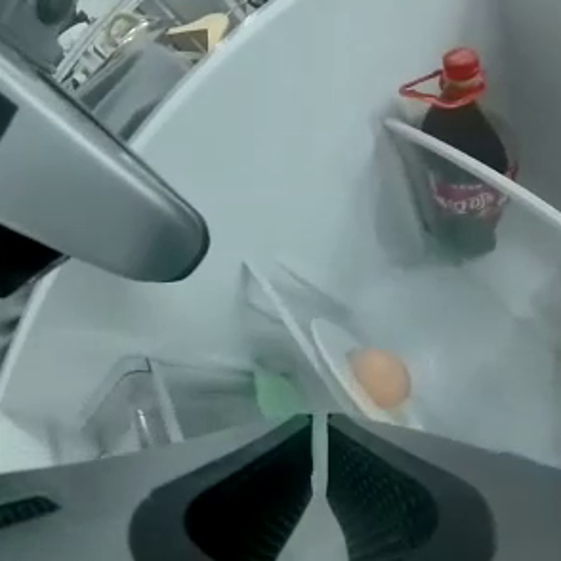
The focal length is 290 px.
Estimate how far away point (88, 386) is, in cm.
27.7
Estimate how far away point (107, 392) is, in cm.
28.2
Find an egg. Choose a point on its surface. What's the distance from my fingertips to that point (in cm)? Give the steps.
Where the fingertips would meet: pixel (303, 419), depth ≈ 10.7 cm
Egg: pixel (382, 374), depth ≈ 24.1 cm
Forward = object depth − fingertip depth = 24.1 − 10.7 = 13.4 cm
Right of the fingertips ≈ 6.0 cm
Down from the fingertips ≈ 2.6 cm
Distance = √(forward² + right² + down²) = √(13.4² + 6.0² + 2.6²) = 14.9 cm
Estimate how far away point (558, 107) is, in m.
0.27
